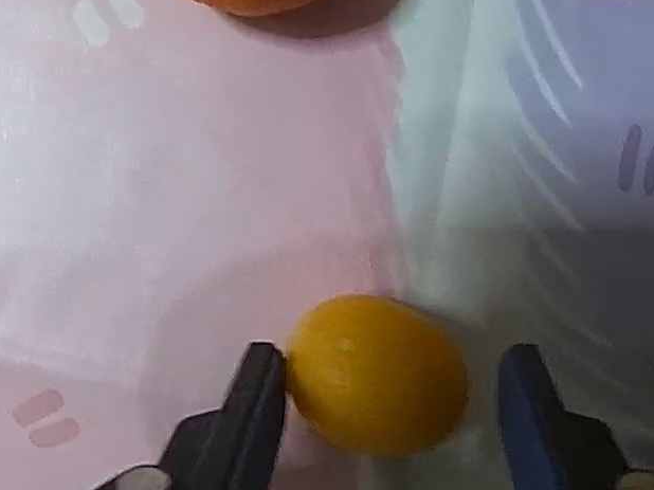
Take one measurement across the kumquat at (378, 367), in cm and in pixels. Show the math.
Actual size: about 3.1 cm
Opposite edges: (378, 296), (378, 457)
Size in the image = 457 - 296 = 161 px
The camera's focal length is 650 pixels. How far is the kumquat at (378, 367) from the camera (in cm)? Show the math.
Depth = focal length * actual size / size in the image = 650 * 3.1 / 161 = 12.5 cm
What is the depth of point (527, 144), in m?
0.146
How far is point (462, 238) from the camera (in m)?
0.143
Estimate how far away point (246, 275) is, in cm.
13.5
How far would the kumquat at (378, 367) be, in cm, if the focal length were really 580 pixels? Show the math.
Depth = focal length * actual size / size in the image = 580 * 3.1 / 161 = 11.2 cm
